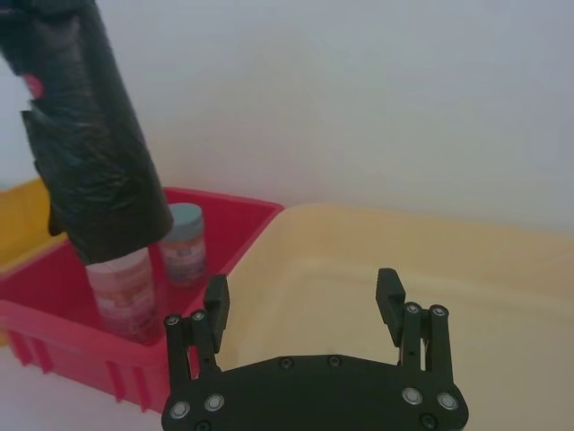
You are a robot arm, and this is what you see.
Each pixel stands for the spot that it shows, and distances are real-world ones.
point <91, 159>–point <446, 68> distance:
12.2 inches
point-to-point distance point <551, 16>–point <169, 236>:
15.0 inches
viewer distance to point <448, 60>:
12.7 inches
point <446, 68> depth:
12.8 inches
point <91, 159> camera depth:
6.4 inches
